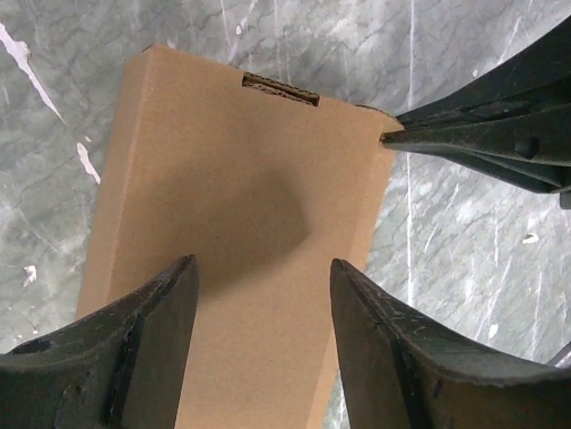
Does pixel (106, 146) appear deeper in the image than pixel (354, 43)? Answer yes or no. No.
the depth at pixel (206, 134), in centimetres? Around 14.5cm.
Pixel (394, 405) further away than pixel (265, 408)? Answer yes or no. No.
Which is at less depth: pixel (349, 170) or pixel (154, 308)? Pixel (154, 308).
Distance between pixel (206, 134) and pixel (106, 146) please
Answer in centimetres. Around 5.7cm.
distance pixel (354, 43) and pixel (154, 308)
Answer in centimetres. Around 17.2cm.
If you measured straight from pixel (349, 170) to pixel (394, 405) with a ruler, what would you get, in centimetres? Around 10.4cm.
